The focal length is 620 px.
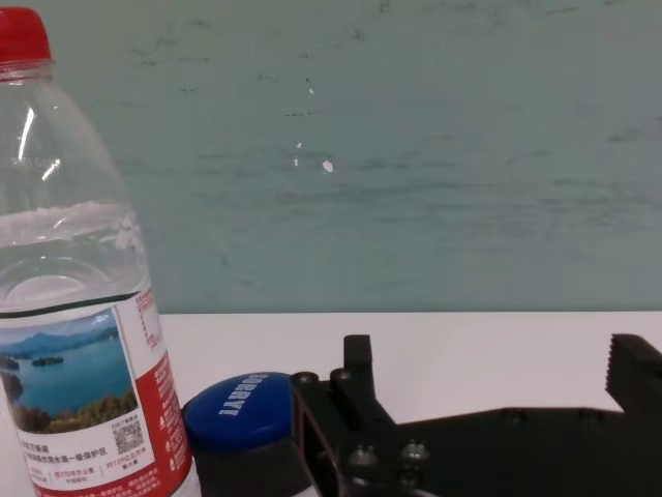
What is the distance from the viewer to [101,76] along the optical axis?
520mm

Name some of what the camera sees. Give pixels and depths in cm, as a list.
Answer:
- button (245, 411): 31.1 cm
- bottle (72, 312): 22.0 cm

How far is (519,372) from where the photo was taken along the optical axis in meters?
0.387

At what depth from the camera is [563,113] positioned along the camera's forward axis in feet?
1.422

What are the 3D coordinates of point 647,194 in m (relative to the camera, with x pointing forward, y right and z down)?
(0.436, 0.212, -0.044)

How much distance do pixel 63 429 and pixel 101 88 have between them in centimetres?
37.2

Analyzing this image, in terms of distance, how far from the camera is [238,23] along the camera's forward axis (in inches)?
18.63

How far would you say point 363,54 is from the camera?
1.497ft

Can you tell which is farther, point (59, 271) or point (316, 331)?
point (316, 331)

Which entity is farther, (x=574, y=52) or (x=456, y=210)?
(x=456, y=210)

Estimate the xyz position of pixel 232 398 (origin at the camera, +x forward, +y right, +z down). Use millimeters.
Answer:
(325, -56, 73)

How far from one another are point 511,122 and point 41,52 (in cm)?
31.7

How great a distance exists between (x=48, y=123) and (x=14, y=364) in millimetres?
86

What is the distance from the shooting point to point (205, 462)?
29.6cm

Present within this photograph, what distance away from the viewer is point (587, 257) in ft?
1.516

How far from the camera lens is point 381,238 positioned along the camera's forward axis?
50.1 centimetres

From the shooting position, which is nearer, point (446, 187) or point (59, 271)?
point (59, 271)

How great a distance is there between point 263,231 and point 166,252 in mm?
99
